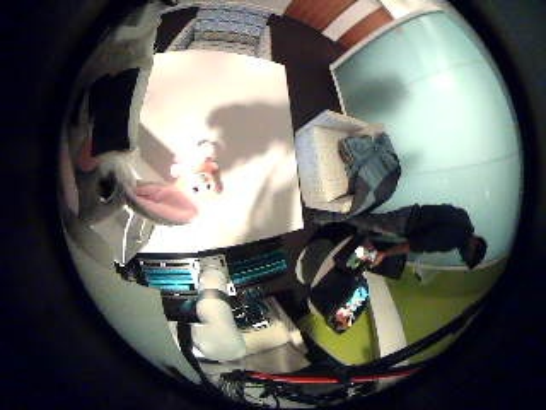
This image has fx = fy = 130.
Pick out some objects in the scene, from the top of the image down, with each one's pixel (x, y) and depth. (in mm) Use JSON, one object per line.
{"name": "small white figurine", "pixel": [200, 171], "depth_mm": 297}
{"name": "white armchair", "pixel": [323, 176], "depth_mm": 1027}

